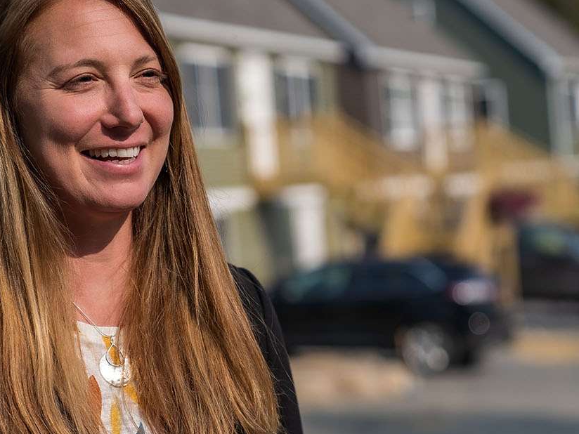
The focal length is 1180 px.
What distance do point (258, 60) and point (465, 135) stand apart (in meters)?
6.45

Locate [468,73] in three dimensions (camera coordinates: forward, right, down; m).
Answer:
(37.12, 5.49, -4.42)

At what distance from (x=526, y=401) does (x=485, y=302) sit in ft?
7.49

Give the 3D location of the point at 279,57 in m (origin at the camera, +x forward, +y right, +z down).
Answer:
(25.78, -0.23, -3.44)

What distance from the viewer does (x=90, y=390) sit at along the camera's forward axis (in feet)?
6.59

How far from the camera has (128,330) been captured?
211 centimetres

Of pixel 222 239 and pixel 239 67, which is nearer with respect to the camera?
pixel 222 239

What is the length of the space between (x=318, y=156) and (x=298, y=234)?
10.1ft

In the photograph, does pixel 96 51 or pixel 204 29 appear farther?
pixel 204 29

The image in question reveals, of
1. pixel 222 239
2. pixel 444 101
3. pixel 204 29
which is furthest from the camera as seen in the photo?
pixel 444 101

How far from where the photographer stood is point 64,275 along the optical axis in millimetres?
2042

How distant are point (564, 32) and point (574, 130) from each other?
575 centimetres

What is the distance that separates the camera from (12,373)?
187cm

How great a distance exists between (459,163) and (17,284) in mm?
26007

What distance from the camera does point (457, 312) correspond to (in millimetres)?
16253

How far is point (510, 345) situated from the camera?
1874 centimetres

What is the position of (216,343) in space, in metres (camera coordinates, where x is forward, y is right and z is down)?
(2.18, -0.13, 0.23)

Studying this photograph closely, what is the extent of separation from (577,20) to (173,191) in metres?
62.2

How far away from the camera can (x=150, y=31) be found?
2.05 metres

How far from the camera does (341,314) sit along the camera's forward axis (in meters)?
17.0

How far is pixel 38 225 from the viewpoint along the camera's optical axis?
2.00m

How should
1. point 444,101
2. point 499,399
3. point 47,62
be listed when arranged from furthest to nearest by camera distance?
1. point 444,101
2. point 499,399
3. point 47,62

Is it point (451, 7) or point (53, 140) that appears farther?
point (451, 7)
